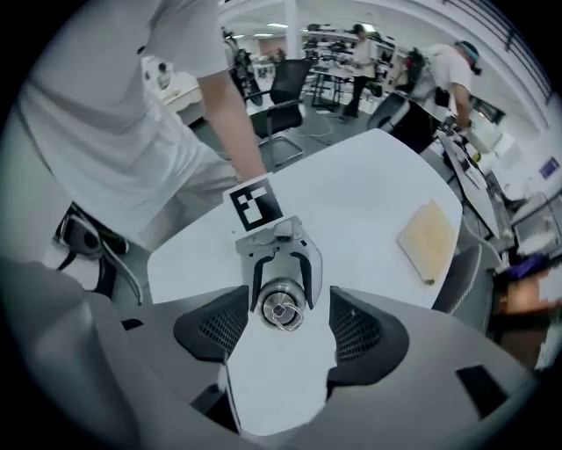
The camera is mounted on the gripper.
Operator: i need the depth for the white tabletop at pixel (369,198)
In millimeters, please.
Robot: Around 350 millimeters.
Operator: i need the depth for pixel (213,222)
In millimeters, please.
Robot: Around 329 millimeters.
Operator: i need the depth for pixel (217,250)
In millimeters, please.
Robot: Around 302 millimeters.
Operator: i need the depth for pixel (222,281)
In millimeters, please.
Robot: Around 274 millimeters.
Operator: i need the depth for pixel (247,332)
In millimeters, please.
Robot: Around 233 millimeters.
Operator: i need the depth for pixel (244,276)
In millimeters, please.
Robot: Around 181 millimeters.
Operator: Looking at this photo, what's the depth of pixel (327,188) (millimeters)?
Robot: The depth is 366 millimeters.
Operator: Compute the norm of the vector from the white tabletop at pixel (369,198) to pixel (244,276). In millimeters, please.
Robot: It's about 380 millimeters.
